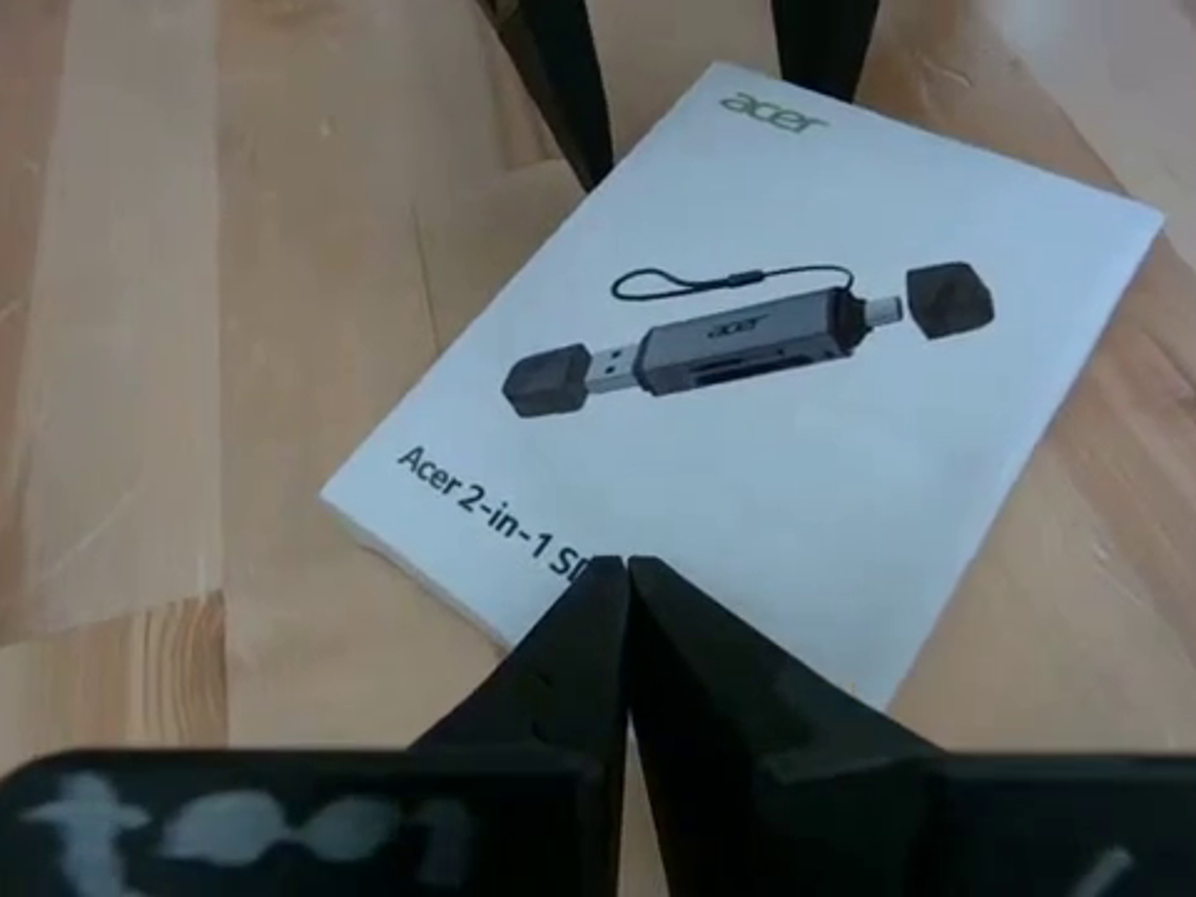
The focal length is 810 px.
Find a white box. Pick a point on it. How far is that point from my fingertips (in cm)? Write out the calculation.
Where the fingertips would meet: at (636, 598), depth ≈ 11.0 cm
White box: at (808, 482), depth ≈ 12.2 cm
Forward = object depth - fingertip depth = 12.2 - 11.0 = 1.2 cm
Right of the fingertips ≈ 2.7 cm
Down from the fingertips ≈ -1.5 cm
Total distance = sqrt(forward^2 + right^2 + down^2) = sqrt(1.2^2 + 2.7^2 + (-1.5)^2) = 3.3 cm
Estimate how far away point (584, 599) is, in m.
0.09
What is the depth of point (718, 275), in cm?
14.3
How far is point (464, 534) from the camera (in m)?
0.13
